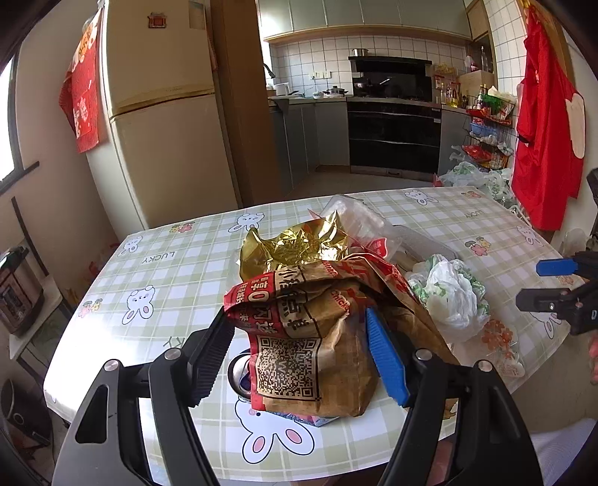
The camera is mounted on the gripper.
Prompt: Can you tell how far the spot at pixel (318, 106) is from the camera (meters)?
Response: approximately 1.919 m

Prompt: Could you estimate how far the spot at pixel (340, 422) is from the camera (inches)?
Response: approximately 7.3 in

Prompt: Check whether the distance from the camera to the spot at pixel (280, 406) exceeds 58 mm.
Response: yes

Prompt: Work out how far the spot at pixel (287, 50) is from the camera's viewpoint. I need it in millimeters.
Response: approximately 2037 mm

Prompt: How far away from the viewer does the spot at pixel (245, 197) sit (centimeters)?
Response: approximately 111.0 cm

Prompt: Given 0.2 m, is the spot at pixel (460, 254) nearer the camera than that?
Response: no

